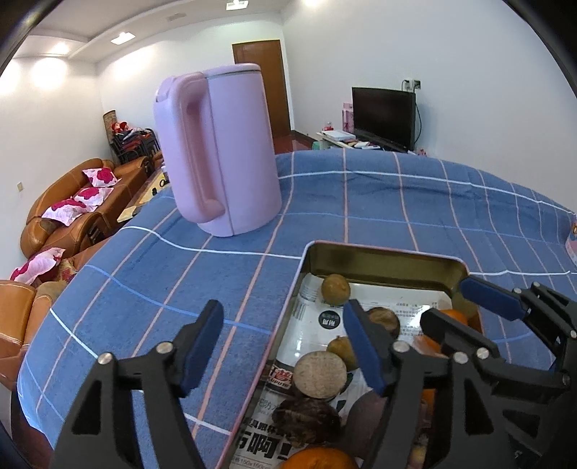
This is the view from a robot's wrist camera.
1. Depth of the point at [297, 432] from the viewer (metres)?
The point at [297, 432] sits about 0.089m away.
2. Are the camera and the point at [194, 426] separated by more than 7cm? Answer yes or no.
yes
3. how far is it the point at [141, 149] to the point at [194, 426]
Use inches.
I'd say 151.8in.
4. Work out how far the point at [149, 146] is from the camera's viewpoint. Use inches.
About 114.7in from the camera.
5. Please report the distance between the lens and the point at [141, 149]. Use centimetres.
Approximately 278.1cm.
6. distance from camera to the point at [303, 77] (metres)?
Looks like 2.705m.
